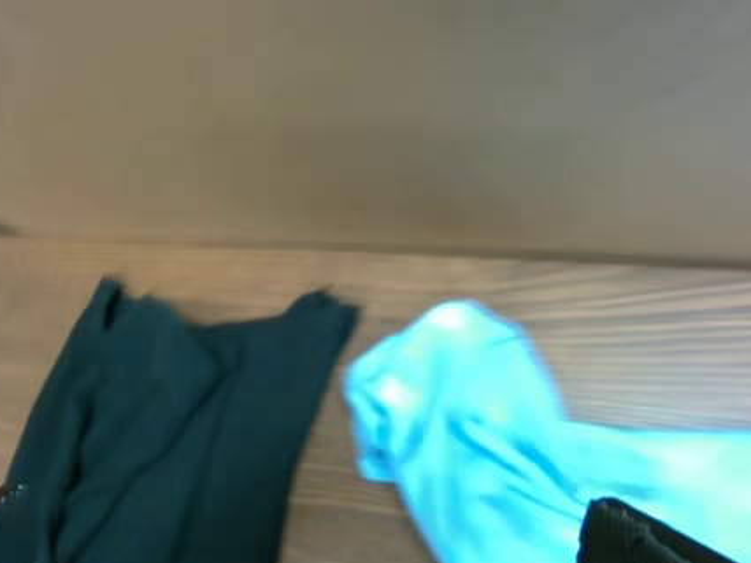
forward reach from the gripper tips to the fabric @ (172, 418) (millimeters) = 230
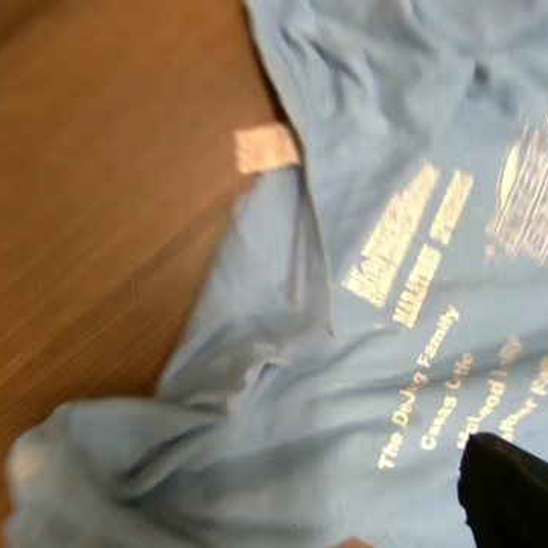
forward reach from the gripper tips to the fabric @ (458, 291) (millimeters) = 187
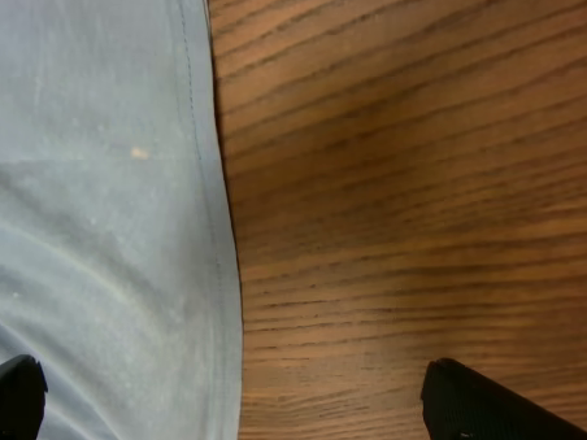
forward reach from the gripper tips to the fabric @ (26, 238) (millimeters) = 117
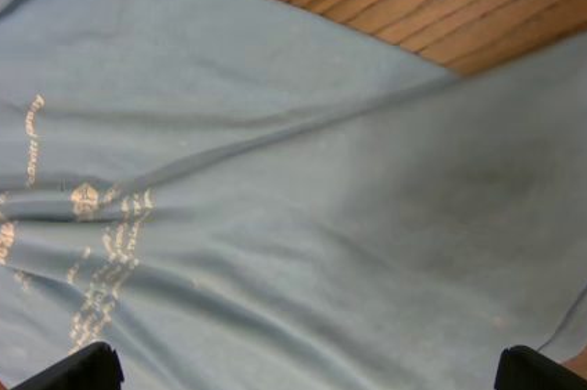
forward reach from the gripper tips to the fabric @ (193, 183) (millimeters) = 186
